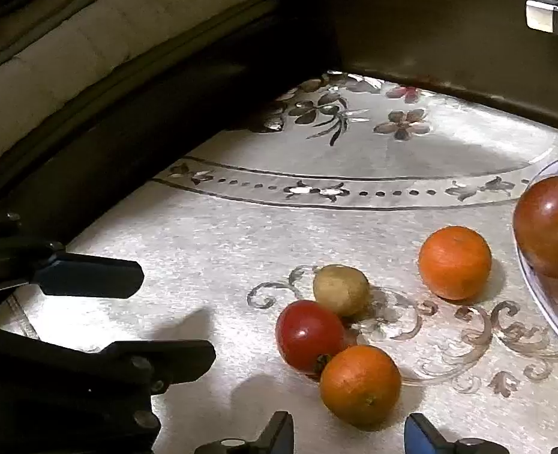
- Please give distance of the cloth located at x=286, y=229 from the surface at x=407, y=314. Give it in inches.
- 3.7 inches.
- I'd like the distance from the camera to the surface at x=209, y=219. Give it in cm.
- 28.7 centimeters.
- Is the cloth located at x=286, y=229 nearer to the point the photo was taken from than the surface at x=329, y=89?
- Yes.
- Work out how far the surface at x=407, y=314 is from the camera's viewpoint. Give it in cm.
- 19.8 centimeters.
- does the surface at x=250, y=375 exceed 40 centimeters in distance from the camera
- No.
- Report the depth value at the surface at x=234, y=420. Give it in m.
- 0.178 meters.
